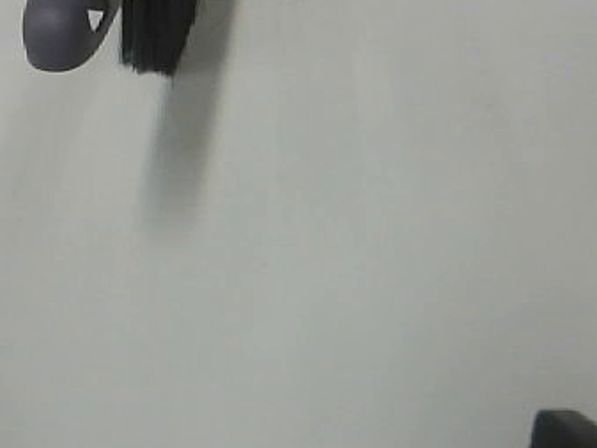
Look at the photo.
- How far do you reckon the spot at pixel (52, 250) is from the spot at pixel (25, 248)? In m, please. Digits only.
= 0.013
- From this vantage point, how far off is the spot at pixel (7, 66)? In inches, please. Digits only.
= 19.7
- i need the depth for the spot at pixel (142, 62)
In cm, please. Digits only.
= 50.4
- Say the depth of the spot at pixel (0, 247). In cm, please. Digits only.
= 41.7
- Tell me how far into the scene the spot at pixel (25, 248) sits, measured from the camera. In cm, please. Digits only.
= 41.7
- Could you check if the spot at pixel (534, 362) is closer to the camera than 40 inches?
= yep
